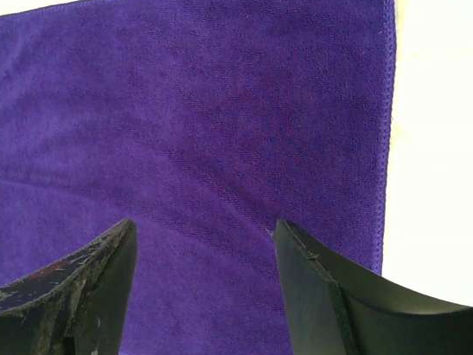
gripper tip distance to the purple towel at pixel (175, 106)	13.1 centimetres.
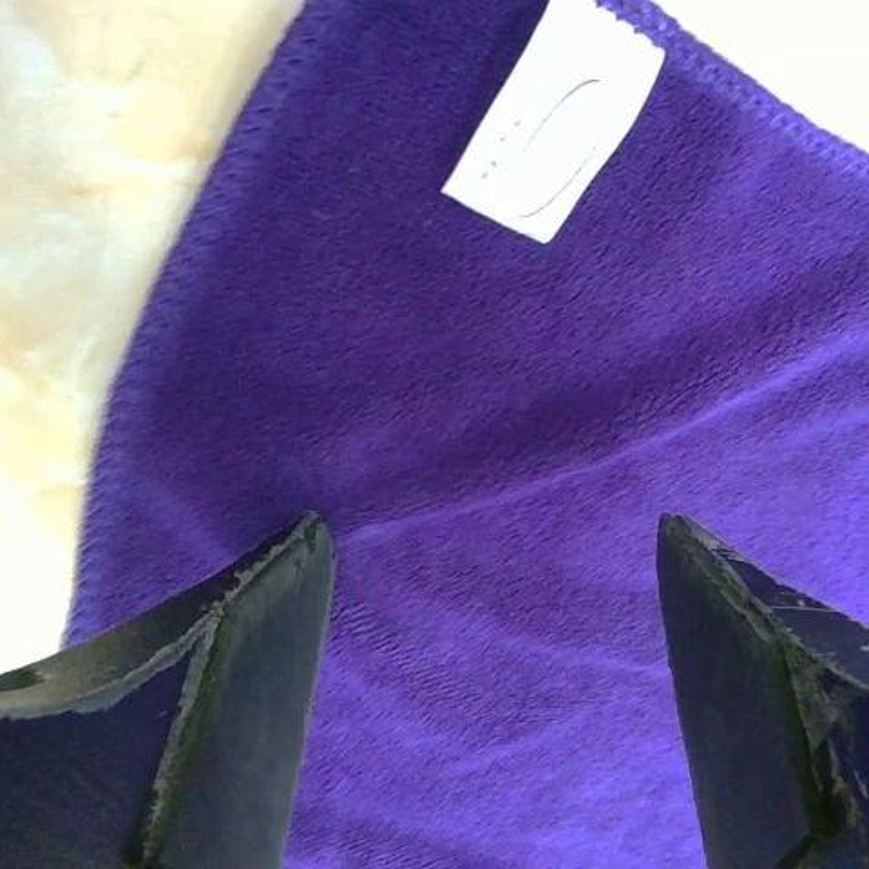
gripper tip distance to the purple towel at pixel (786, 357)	7.8 centimetres.
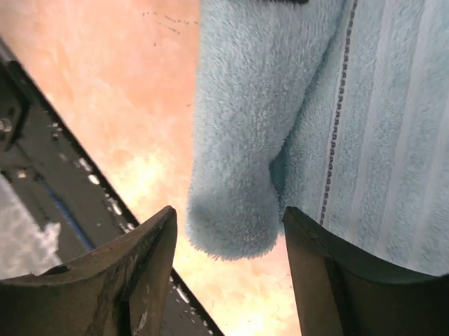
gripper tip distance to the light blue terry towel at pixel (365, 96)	8.4 centimetres.
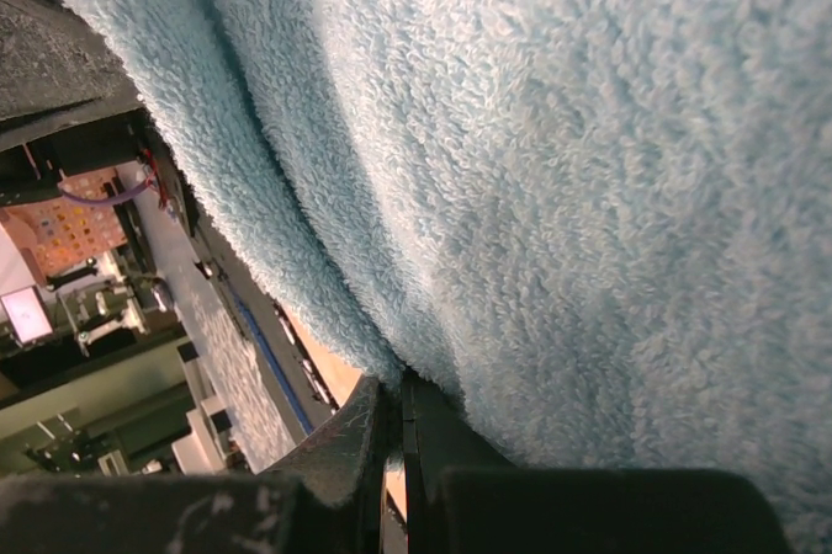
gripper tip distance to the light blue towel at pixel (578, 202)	8.8 centimetres.
